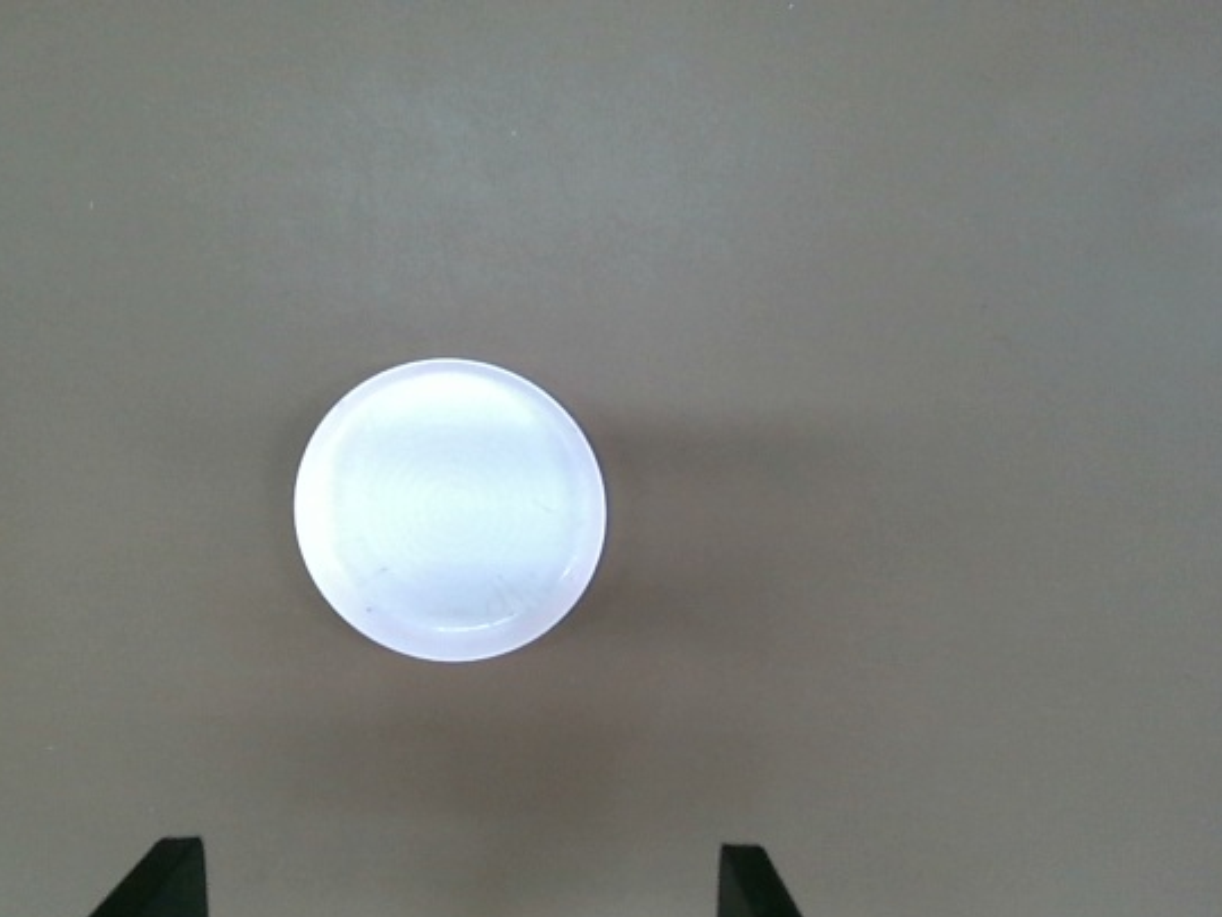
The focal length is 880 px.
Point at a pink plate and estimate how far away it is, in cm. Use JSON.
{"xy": [451, 510], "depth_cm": 53.2}
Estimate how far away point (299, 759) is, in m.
0.585
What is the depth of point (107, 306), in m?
0.507
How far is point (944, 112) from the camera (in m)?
0.475
